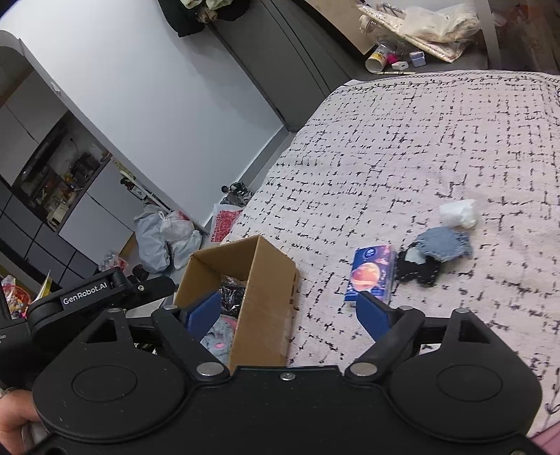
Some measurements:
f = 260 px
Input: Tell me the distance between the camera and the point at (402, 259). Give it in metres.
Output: 0.28
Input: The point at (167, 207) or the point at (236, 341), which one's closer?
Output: point at (236, 341)
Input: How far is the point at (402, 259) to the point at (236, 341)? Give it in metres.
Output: 0.20
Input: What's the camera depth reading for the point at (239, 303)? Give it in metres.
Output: 0.38
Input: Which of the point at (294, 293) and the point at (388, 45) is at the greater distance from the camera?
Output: point at (388, 45)
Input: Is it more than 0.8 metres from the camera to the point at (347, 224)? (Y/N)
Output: N.
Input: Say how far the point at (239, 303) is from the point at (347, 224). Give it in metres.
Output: 0.20
